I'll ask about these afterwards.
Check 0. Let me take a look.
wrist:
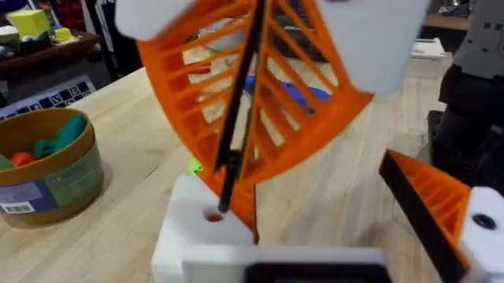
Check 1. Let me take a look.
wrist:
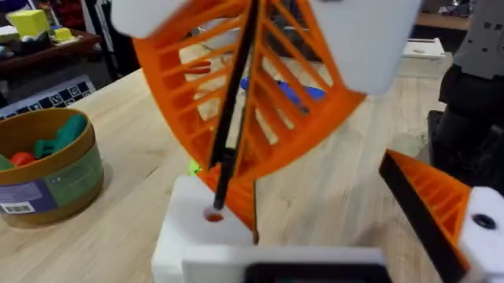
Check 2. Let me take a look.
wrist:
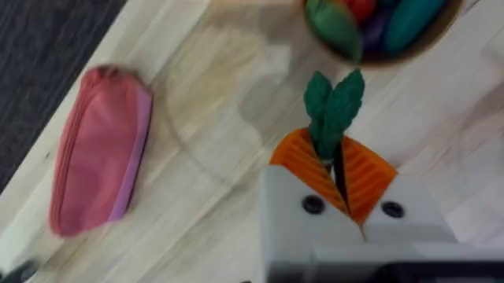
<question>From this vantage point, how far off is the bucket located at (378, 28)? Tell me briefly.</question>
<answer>285 mm.</answer>
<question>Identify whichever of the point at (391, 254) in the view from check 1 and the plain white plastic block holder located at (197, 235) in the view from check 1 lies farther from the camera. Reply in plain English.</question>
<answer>The point at (391, 254) in the view from check 1, I'd say.</answer>
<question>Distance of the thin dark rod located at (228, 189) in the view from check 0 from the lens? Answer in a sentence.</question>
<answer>Its depth is about 136 mm.</answer>
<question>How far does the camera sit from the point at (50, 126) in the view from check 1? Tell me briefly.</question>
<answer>Depth: 410 mm.</answer>
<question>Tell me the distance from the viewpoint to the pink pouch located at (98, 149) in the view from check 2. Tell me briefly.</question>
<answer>Roughly 365 mm.</answer>
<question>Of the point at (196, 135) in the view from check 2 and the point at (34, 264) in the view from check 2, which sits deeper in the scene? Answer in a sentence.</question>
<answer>My answer is the point at (34, 264) in the view from check 2.</answer>
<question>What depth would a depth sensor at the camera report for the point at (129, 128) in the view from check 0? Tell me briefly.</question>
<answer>Looks like 539 mm.</answer>
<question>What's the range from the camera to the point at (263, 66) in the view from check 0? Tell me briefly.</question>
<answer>Depth: 110 mm.</answer>
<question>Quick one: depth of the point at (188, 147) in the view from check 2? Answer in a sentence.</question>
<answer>I'd say 416 mm.</answer>
